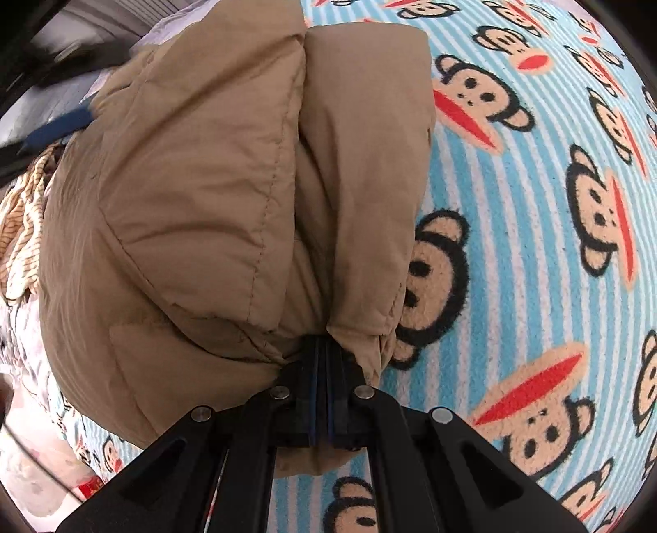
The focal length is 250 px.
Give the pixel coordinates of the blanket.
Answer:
(512,245)

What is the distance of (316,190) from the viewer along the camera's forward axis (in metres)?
0.093

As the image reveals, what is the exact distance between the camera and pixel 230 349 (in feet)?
0.295

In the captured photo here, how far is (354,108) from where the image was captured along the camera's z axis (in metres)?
0.084

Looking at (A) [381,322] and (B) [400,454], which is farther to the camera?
(A) [381,322]

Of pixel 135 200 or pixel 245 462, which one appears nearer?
pixel 245 462

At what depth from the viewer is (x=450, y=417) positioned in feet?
0.197

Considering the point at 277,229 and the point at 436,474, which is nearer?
the point at 436,474

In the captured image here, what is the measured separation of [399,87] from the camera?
8.7 centimetres

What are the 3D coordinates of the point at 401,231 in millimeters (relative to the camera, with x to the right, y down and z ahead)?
(30, -18, 91)

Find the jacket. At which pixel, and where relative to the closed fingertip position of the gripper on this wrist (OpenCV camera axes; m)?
(205, 184), offset (-0.040, -0.069, -0.054)

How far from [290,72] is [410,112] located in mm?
56

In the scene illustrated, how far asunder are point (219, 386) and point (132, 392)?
0.047 metres

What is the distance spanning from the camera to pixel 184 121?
0.071 m

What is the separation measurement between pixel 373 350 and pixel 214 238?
2.90 inches

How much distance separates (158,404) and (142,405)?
11 mm

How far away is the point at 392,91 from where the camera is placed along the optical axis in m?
0.086

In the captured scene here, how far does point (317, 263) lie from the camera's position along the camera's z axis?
9.9 cm

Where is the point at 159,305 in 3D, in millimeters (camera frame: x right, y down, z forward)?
(-61, 10, 81)
